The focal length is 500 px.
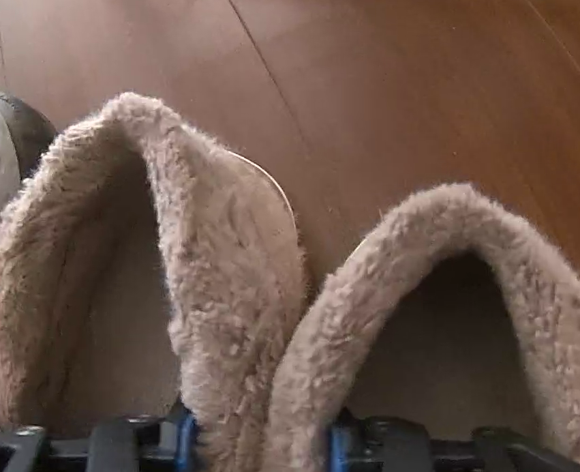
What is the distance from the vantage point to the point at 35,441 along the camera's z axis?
7.6cm

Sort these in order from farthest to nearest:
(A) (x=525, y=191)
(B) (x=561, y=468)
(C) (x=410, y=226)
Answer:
(A) (x=525, y=191)
(C) (x=410, y=226)
(B) (x=561, y=468)

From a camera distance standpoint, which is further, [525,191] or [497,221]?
[525,191]

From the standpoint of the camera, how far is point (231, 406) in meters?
0.100

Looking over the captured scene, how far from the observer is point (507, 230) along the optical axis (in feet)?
0.317

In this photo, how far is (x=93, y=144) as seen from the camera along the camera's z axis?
0.365 feet

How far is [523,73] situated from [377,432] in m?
0.210

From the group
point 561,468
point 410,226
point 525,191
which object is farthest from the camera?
point 525,191

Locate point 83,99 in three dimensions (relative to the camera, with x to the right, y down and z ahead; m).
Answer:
(-0.114, -0.078, 0.264)

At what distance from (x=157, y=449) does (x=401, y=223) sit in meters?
0.063

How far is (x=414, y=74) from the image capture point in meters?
0.238

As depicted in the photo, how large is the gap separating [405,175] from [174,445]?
0.172 meters

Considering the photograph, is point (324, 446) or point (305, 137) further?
point (305, 137)

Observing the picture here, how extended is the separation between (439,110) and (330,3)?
8.3cm

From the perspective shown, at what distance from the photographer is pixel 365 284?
0.096 meters

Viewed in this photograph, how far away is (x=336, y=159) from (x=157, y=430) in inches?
6.57

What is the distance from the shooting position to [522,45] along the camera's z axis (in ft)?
0.763

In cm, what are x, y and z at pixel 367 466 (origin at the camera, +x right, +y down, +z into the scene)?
(1.4, 4.0, 8.3)

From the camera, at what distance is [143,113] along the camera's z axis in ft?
0.356

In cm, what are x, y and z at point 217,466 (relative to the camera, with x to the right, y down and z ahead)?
(-1.5, 4.7, 9.7)

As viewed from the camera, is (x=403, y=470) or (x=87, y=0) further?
(x=87, y=0)

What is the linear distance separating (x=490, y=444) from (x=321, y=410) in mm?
33

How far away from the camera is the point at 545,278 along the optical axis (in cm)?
9.5
